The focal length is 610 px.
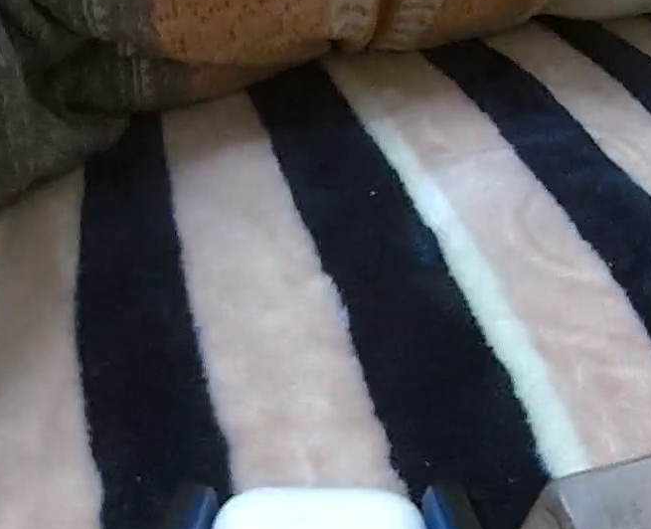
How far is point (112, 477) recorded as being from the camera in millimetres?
126

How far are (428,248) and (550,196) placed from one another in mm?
45

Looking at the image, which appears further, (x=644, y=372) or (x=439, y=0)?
(x=439, y=0)

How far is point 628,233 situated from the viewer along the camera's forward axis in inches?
6.48

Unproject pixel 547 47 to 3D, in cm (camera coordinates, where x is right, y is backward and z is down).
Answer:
(9.4, -24.0, -9.5)

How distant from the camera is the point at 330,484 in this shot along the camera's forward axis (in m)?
0.123

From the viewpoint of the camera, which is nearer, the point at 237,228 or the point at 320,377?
the point at 320,377

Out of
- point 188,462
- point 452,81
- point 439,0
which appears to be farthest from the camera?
point 452,81

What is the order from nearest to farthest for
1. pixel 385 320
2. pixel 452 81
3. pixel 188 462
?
pixel 188 462 → pixel 385 320 → pixel 452 81

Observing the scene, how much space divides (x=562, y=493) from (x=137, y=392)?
0.325 ft

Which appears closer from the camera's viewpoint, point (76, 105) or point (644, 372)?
point (644, 372)

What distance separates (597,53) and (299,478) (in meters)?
0.218

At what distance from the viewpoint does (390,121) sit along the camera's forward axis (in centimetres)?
20.7

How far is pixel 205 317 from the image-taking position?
0.155 m

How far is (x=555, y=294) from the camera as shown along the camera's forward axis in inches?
5.97

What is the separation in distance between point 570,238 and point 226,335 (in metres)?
0.099

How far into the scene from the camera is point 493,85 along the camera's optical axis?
219 millimetres

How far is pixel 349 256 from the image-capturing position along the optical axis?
0.543 ft

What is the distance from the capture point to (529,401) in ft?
0.433

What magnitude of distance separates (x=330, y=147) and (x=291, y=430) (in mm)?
101

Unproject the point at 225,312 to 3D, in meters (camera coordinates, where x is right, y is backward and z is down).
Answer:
(-0.026, -0.155, 0.012)

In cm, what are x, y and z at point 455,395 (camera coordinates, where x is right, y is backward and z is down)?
(3.0, -13.5, 2.9)

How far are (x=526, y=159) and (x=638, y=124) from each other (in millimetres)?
55
